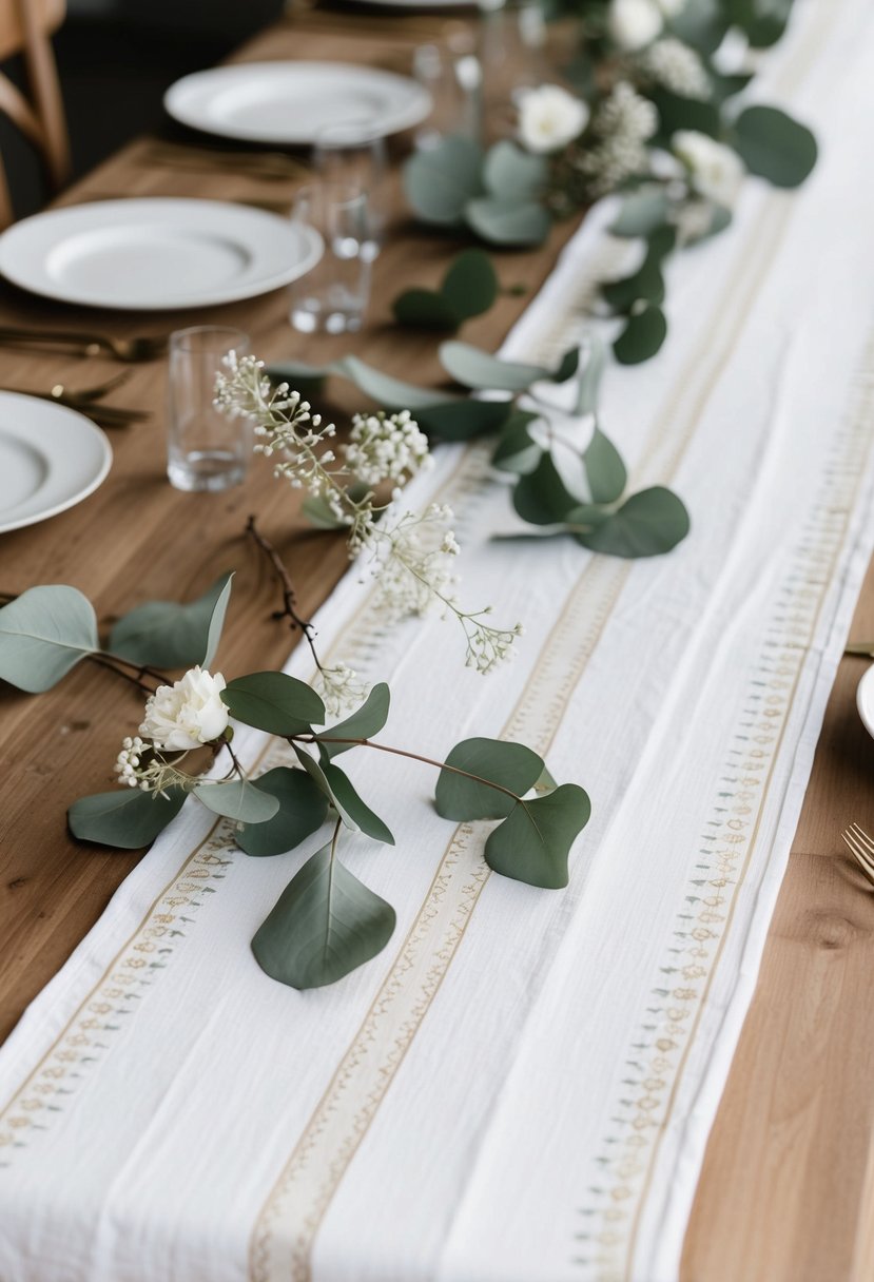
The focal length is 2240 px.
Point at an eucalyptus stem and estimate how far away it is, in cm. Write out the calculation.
Location: (404, 753)
Opposite edges: (293, 735), (519, 796)
Size in pixels = sqrt((519 - 293)**2 + (796 - 735)**2) = 234 px
True size ~ 13.3 cm
Depth = focal length * true size / size in pixels = 2240 * 13.3 / 234 = 127.3 cm
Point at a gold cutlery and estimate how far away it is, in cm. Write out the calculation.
Location: (225, 160)
Opposite edges: (140, 153), (307, 170)
Size in pixels = sqrt((307 - 140)**2 + (170 - 153)**2) = 168 px
True size ~ 15.3 cm
Depth = focal length * true size / size in pixels = 2240 * 15.3 / 168 = 204.0 cm
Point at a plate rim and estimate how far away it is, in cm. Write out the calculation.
Location: (292, 63)
Opposite edges: (164, 101), (431, 99)
Size in pixels = sqrt((431 - 164)**2 + (101 - 99)**2) = 267 px
True size ~ 25.1 cm
Depth = focal length * true size / size in pixels = 2240 * 25.1 / 267 = 210.6 cm
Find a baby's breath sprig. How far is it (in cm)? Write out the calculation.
Location: (358, 504)
Opposite edges: (236, 355), (494, 665)
Size in pixels = sqrt((494 - 236)**2 + (665 - 355)**2) = 403 px
True size ~ 25.3 cm
Depth = focal length * true size / size in pixels = 2240 * 25.3 / 403 = 140.6 cm
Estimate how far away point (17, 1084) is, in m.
1.164
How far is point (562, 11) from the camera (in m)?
2.238
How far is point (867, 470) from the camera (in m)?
1.625
